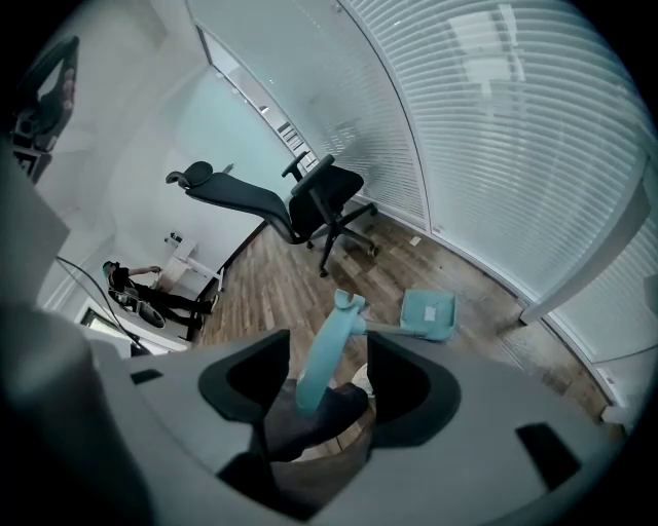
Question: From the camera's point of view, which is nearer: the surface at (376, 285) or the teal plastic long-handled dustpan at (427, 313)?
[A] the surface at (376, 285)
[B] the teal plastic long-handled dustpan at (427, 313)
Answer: B

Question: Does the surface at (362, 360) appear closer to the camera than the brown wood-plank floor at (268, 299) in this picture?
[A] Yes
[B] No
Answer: A

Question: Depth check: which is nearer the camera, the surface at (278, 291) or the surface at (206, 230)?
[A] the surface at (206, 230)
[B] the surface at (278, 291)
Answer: B

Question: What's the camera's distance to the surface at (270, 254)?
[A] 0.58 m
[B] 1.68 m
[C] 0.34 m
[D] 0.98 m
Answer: B

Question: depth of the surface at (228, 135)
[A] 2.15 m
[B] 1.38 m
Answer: B

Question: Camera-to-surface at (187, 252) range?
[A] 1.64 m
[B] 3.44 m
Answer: A

